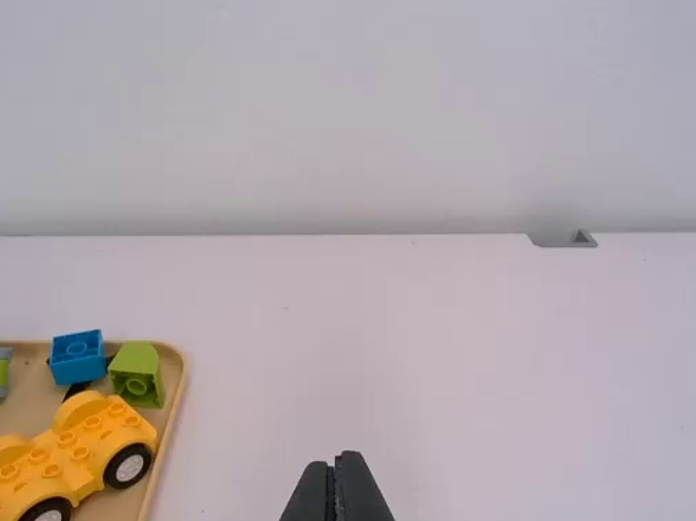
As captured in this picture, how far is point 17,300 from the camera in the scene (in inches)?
17.70

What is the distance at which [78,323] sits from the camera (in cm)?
42.5

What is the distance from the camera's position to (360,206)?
584 mm

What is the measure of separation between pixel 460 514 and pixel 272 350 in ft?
0.587

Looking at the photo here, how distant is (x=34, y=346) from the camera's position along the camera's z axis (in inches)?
15.24

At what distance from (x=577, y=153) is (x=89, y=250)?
501 millimetres

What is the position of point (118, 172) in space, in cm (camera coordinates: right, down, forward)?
(-23.5, -8.9, 55.1)

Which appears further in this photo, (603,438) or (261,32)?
(261,32)

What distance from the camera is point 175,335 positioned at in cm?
41.6

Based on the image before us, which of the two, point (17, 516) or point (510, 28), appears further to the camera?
point (510, 28)

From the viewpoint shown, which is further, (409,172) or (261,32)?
(409,172)

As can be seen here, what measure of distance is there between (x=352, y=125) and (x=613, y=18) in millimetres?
254

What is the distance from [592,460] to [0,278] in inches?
19.68

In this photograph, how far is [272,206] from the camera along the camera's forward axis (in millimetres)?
578

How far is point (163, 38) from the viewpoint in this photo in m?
0.492

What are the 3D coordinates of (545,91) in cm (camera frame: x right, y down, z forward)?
(18.9, -16.3, 53.5)

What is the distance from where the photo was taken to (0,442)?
28.1cm

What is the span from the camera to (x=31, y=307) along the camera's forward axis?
1.450ft

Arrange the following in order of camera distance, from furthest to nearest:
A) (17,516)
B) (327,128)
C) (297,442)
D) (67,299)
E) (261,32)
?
(327,128) → (261,32) → (67,299) → (297,442) → (17,516)

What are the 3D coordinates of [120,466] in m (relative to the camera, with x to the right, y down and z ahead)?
(-0.125, 0.112, 0.286)

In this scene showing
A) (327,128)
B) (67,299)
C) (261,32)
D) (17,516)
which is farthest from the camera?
(327,128)

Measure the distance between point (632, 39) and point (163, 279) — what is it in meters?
0.484

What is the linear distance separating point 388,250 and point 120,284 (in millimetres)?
251
